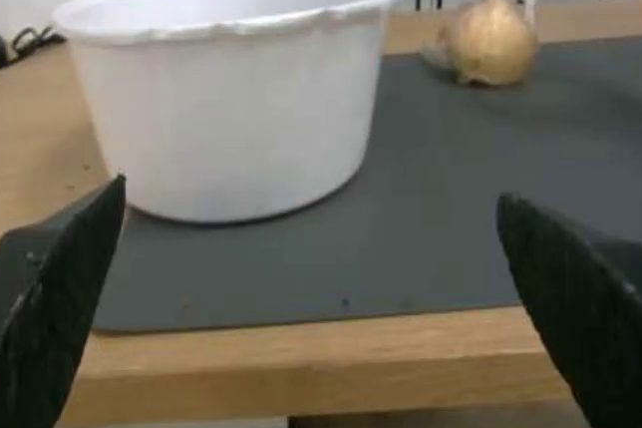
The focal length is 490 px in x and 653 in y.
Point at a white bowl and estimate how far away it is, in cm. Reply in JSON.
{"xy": [227, 79], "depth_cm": 24.6}
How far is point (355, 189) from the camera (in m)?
0.32
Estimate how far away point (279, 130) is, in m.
0.27
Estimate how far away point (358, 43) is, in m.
0.27
